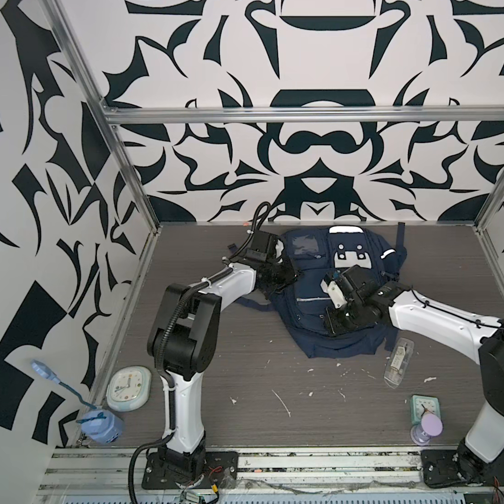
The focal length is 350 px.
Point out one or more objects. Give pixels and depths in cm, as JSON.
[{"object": "round mint alarm clock", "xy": [131, 382], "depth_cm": 85.3}, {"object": "small green square clock", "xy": [421, 405], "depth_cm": 82.8}]
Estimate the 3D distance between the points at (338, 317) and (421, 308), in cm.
23.9
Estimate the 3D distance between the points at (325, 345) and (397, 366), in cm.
19.6
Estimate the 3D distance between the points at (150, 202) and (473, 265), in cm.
111.6
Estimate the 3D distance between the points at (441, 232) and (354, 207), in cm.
32.8
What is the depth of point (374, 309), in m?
0.65
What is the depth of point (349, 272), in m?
0.71
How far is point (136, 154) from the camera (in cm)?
106.7
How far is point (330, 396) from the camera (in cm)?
86.4
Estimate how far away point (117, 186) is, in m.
1.05
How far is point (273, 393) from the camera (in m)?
0.87
